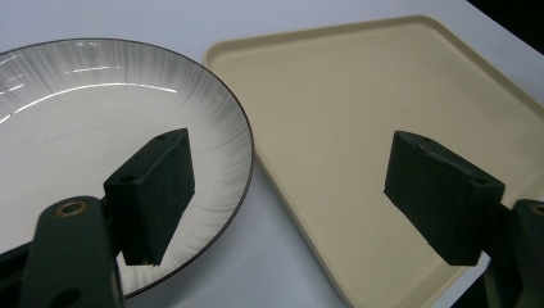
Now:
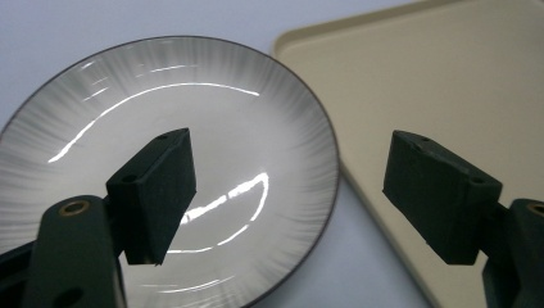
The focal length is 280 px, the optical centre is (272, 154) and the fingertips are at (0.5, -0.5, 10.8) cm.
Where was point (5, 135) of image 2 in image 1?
out of view
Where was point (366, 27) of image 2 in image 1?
[295, 44]
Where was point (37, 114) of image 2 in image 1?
out of view
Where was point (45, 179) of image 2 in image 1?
out of view
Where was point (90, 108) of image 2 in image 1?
[6, 103]
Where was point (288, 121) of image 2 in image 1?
[213, 122]
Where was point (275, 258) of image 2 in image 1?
[187, 243]
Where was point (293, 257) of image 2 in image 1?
[203, 240]
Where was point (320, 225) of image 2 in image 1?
[230, 213]
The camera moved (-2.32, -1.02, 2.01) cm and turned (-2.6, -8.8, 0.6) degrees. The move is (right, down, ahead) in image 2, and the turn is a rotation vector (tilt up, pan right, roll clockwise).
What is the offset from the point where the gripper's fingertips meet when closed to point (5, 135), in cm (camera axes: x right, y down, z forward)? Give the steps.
Same point in image 1: out of view, so can't triangulate
Depth by eye ≈ 14.4 cm
Right of the camera ≈ -13.9 cm
Down from the camera ≈ -1.0 cm
Offset = (right, down, depth) - fingertips = (-13.9, -1.0, 14.4) - (0.5, -0.5, 10.8) = (-14.4, -0.5, 3.6) cm
Would the fingertips close on that exact spot? no
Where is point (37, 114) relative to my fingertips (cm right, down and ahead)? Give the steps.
Same point in image 1: out of view, so can't triangulate
Depth by eye ≈ 15.9 cm
Right of the camera ≈ -13.5 cm
Down from the camera ≈ -2.3 cm
Offset = (right, down, depth) - fingertips = (-13.5, -2.3, 15.9) - (0.5, -0.5, 10.8) = (-14.0, -1.8, 5.1) cm
Would the fingertips close on that exact spot? no
